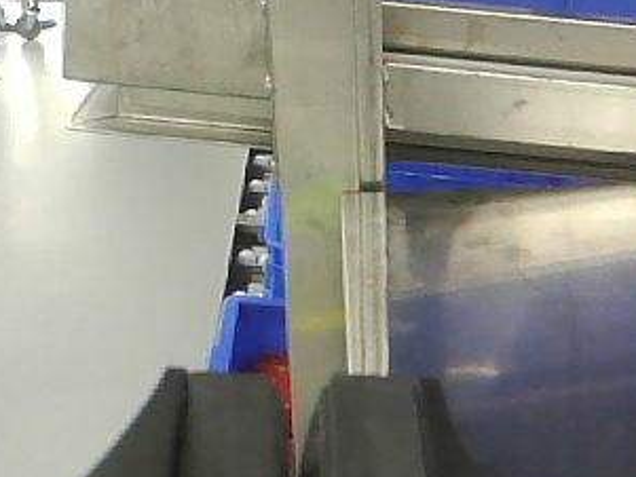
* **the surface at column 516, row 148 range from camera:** 612 mm
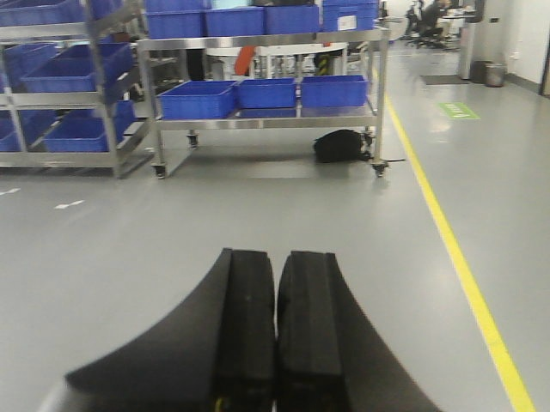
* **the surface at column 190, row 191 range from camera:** 2619 mm
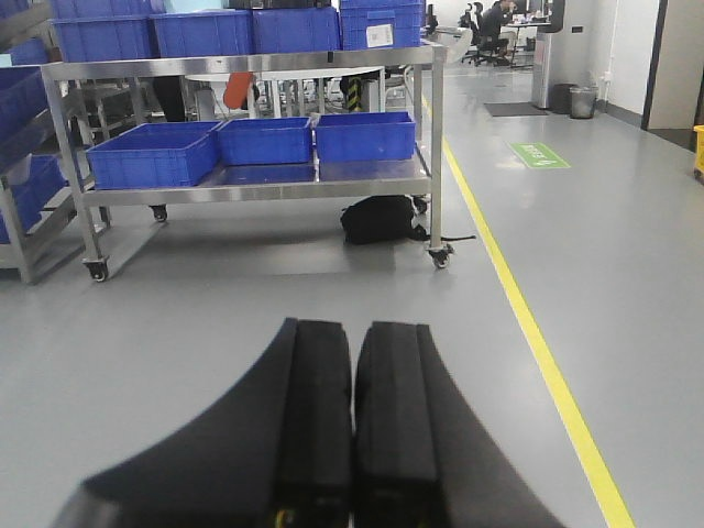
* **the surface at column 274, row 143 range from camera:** 2319 mm
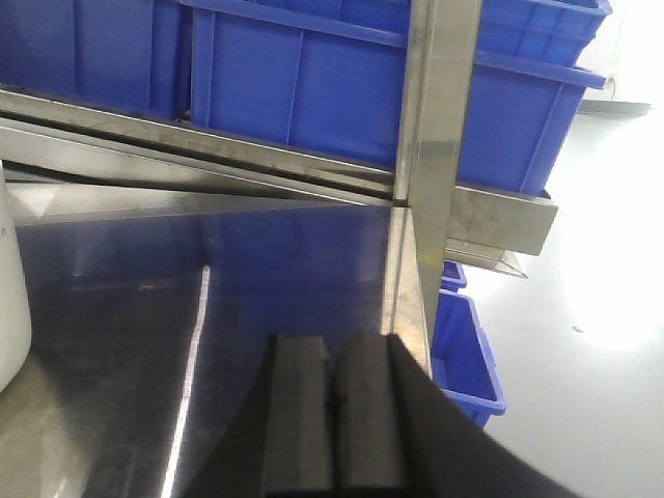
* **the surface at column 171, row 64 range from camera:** 620 mm
